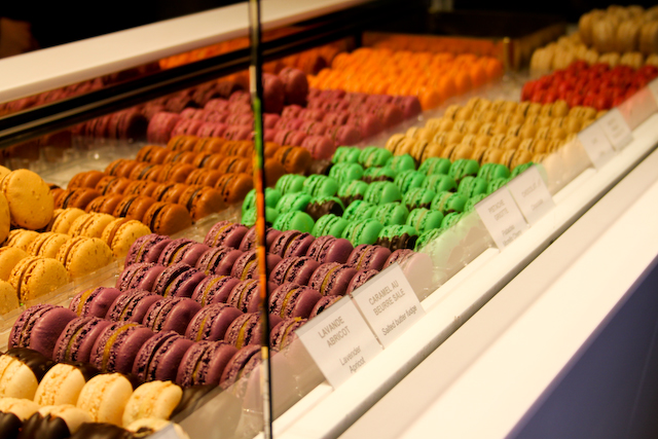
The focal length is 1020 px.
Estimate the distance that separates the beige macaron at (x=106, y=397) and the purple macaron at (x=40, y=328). 0.122 m
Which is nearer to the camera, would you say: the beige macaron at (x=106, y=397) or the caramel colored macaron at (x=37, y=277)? the beige macaron
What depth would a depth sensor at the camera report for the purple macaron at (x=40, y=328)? 0.675 m
